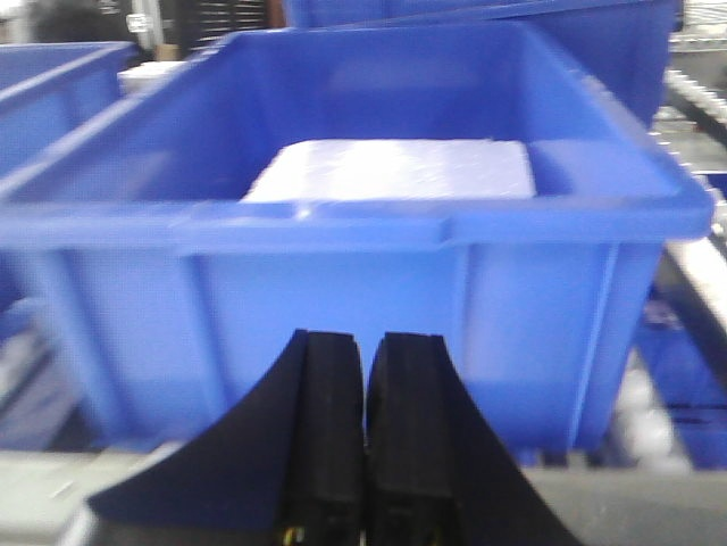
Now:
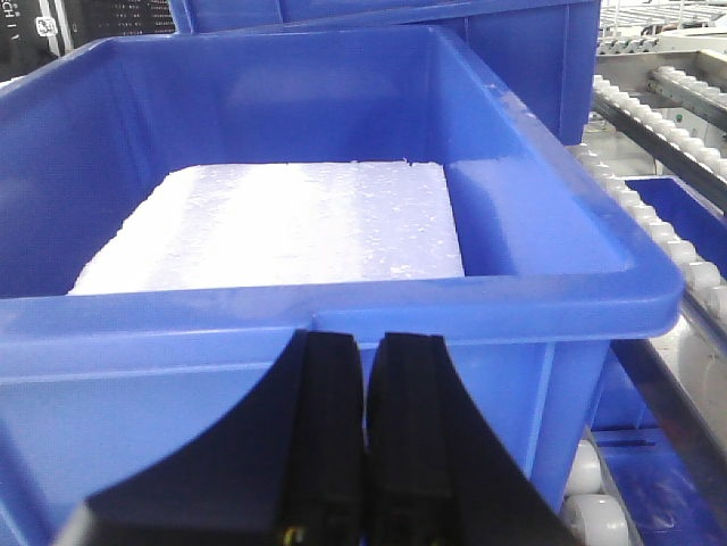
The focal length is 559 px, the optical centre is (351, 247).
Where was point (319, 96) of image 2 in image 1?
[413, 83]
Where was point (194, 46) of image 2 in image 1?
[310, 38]
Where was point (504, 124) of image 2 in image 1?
[584, 102]
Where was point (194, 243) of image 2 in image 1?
[318, 198]
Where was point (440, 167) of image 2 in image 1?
[521, 144]
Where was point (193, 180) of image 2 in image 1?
[308, 151]
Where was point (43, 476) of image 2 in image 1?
[243, 333]
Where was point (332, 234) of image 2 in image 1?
[429, 195]
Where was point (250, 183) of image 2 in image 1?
[355, 155]
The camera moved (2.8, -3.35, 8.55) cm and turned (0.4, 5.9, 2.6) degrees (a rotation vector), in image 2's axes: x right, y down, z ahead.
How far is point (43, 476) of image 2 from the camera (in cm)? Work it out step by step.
Match in image 1: (243, 333)
Lens distortion: small
With the camera's turn undone = (243, 333) rotated by (-0.4, -5.9, -2.6) degrees = (186, 346)
Parallax in x = 186 - 43 = 143 px
Pixels from centre = 186 - 351 = -165 px
Depth = (focal length * move right - pixels from centre * move ahead) / parallax = (559 * 2.8 - (-165) * 8.55) / 143 = (1565.2 - (-1410.75)) / 143 = 2975.95 / 143 = 20.8 cm
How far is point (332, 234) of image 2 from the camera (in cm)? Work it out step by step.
Match in image 1: (429, 195)
Lens distortion: small
With the camera's turn undone = (429, 195) rotated by (-0.4, -5.9, -2.6) degrees = (369, 197)
Parallax in x = 369 - 332 = 37 px
Pixels from centre = 369 - 351 = 18 px
Depth = (focal length * move right - pixels from centre * move ahead) / parallax = (559 * 2.8 - 18 * 8.55) / 37 = (1565.2 - 153.9) / 37 = 1411.3 / 37 = 38.1 cm
